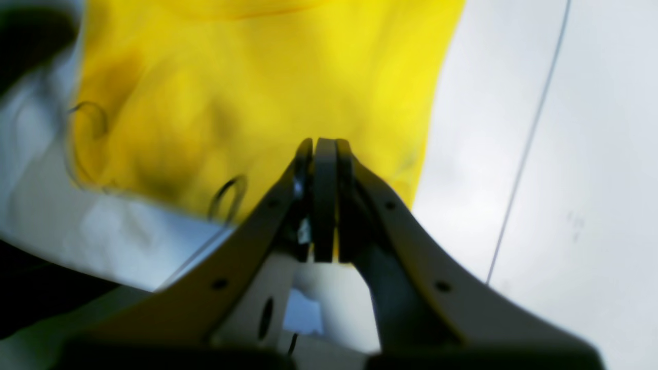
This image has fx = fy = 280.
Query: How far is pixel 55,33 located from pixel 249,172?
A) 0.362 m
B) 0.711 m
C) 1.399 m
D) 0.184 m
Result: D) 0.184 m
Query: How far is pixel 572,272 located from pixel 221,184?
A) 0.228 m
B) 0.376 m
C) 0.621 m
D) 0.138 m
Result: A) 0.228 m
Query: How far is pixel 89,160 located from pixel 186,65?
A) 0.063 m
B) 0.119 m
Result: B) 0.119 m
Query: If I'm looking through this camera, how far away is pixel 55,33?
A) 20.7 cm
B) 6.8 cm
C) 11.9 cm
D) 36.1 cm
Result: A) 20.7 cm
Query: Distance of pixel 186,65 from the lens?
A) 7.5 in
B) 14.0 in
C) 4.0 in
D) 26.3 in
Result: A) 7.5 in
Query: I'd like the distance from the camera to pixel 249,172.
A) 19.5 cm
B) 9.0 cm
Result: A) 19.5 cm
